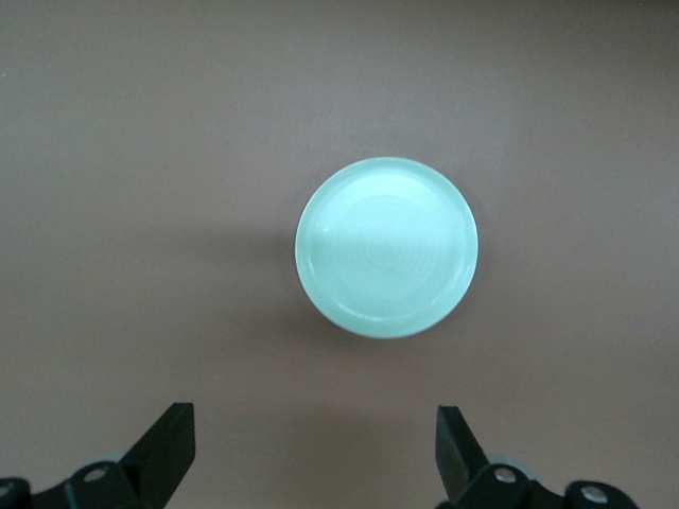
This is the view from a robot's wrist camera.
As shown by the wrist cam, the gripper reaches the green plate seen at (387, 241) in aim by moving up.
The green plate lies at roughly 42.6 centimetres from the camera.
To line up with the green plate, the gripper must shift right.
